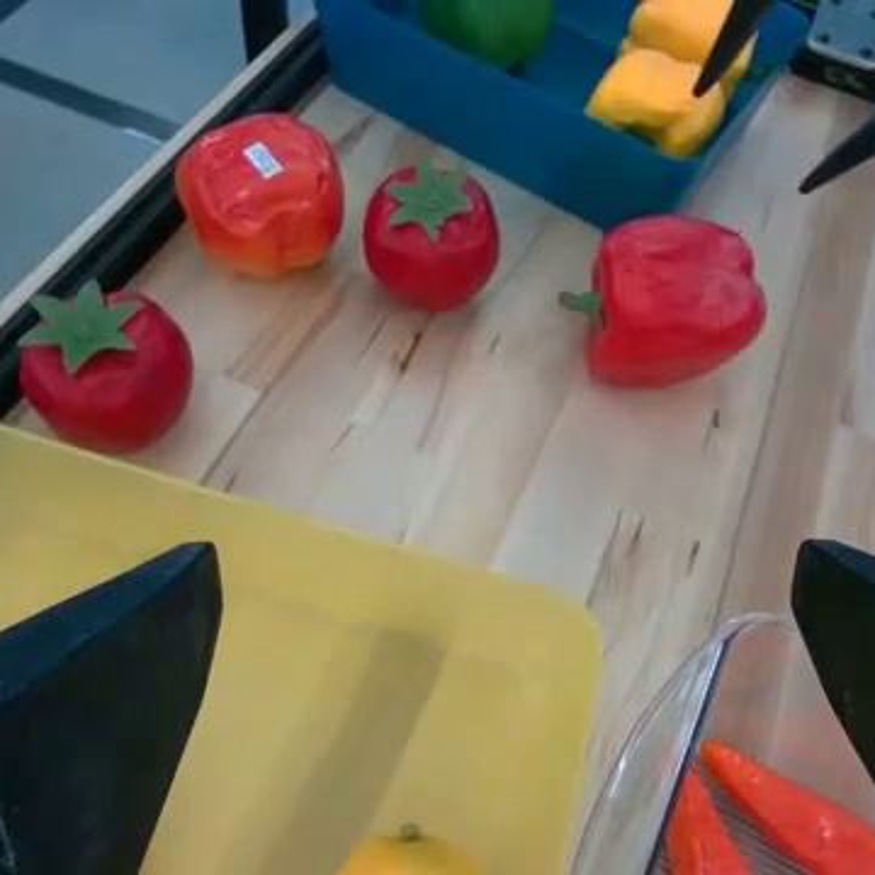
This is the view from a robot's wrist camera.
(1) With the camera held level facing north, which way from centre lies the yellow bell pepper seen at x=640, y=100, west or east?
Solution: East.
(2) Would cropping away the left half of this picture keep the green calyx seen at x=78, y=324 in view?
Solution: No.
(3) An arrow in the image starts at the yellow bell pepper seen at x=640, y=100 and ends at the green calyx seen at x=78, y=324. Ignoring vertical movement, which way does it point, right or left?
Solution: Left.
